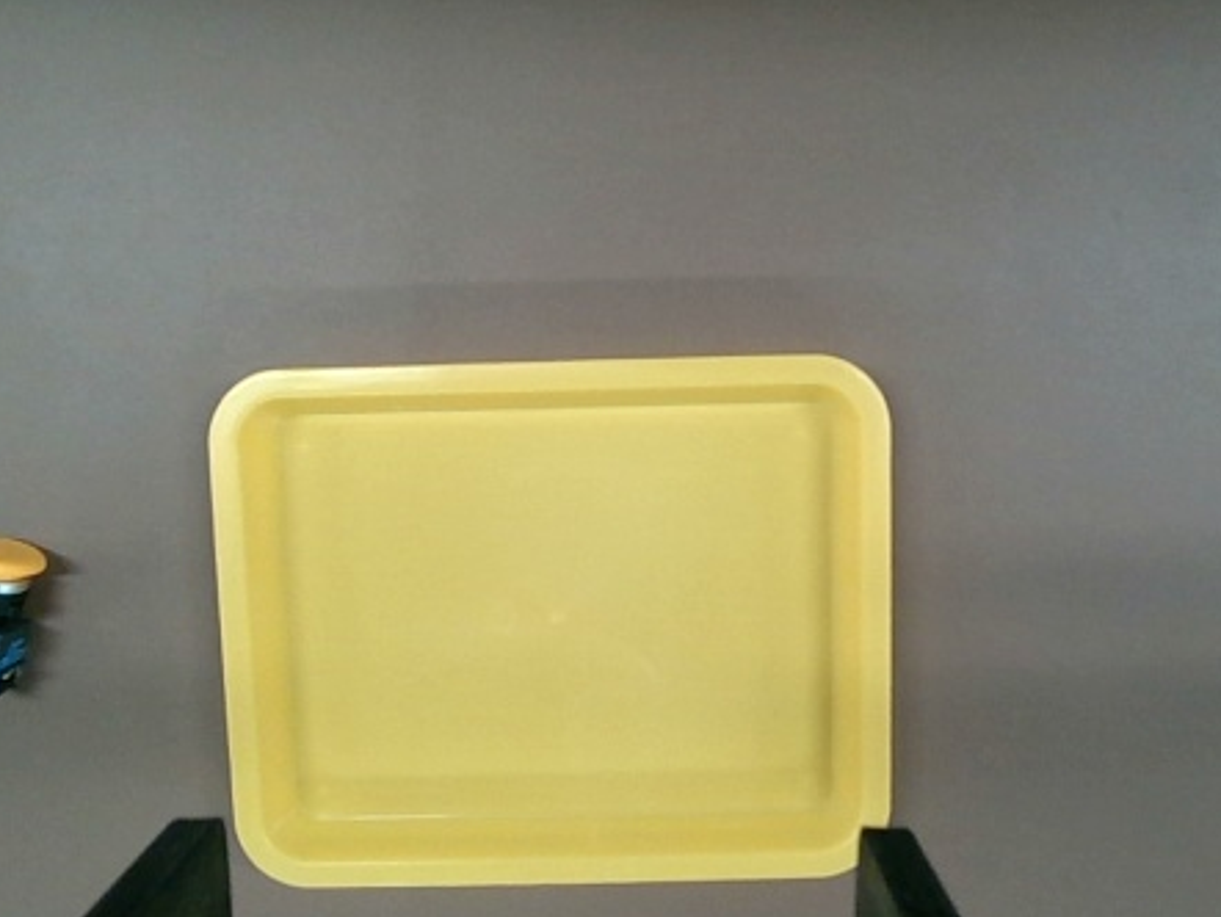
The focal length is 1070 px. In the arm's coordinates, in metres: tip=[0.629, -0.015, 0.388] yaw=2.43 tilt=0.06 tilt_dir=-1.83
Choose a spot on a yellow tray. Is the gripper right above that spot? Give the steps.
Yellow tray: pixel (553, 611)
Spot straight below the gripper: (617, 530)
Gap right in the image: about -0.034 m
Gap up in the image: about -0.042 m
Image right, in the arm's axes = (cos(yaw), sin(yaw)) = (cos(2.43), sin(2.43)) = (-0.757, 0.653)
Image up, in the arm's axes = (-sin(yaw), cos(yaw)) = (-0.653, -0.757)
Move = gap right * image right + gap up * image up = -0.034 * (-0.757, 0.653) + (-0.042) * (-0.653, -0.757) = (0.053, 0.010) m
New position = tip + move = (0.629, -0.015) + (0.053, 0.010) = (0.682, -0.005) m
Length of the move = sqrt(0.053^2 + 0.010^2) = 0.054 m
Lined up (within 0.02 m)? 0.054 >= 0.02, so no
